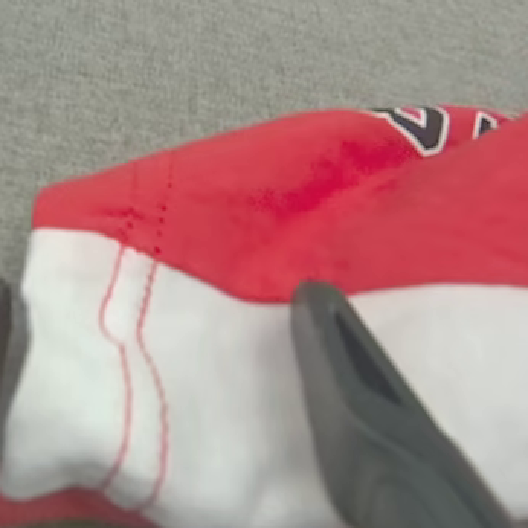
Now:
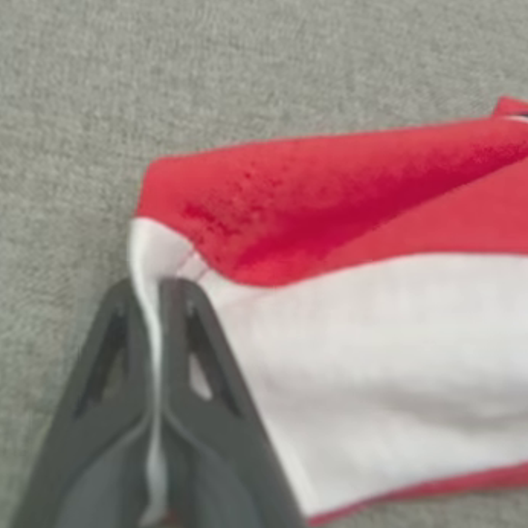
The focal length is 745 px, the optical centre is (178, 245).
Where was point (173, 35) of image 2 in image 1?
[22, 66]
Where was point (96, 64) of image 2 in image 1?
out of view
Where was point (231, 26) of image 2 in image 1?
[81, 55]
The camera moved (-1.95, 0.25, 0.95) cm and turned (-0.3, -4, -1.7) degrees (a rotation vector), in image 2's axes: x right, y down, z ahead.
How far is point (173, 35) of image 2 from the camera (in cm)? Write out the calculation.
Same point in image 1: (22, 66)
Lens distortion: small
Without the rotation = (22, 66) rotated by (0.3, 4, 1.7) degrees = (81, 60)
Disparity in x = 81 − 173 = -92 px
Pixels from centre = 81 − 178 = -97 px
Depth = (focal length × move right − pixels from centre × move ahead) / disparity = (745 × (-1.95) − (-97) × 0.95) / (-92) = (-1452.75 − (-92.15)) / (-92) = -1360.6 / (-92) = 14.8 cm
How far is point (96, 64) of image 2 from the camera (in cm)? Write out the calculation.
Same point in image 1: out of view, so can't triangulate
Estimated depth ≈ 13.7 cm
